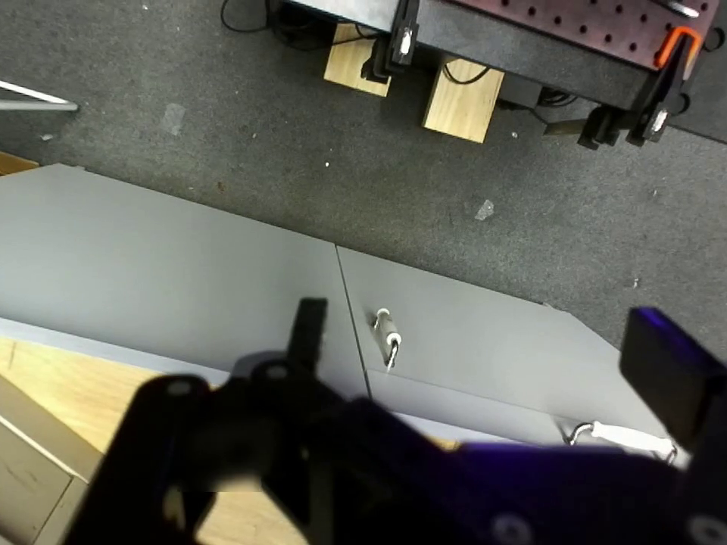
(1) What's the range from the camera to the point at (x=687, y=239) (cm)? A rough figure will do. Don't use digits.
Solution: One hundred forty-seven centimetres.
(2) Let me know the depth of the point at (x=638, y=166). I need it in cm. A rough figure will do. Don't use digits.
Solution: One hundred forty-one centimetres.
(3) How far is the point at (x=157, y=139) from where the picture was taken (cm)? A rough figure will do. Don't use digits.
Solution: One hundred twenty-seven centimetres.
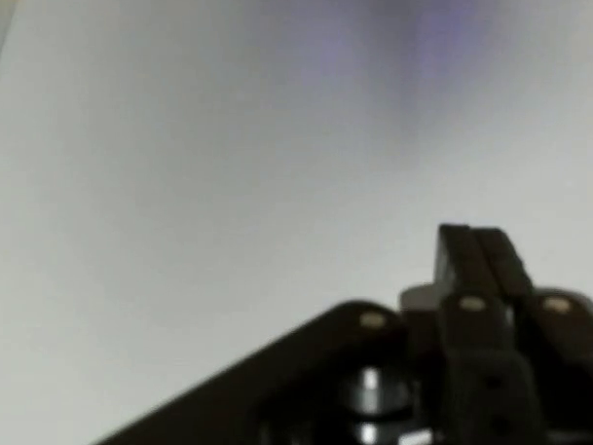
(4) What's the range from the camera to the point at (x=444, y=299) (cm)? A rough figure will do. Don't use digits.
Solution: Thirteen centimetres.
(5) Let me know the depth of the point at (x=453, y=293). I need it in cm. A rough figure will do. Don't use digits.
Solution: Thirteen centimetres.
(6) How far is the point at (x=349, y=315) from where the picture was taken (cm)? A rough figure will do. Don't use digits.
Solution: Thirteen centimetres.
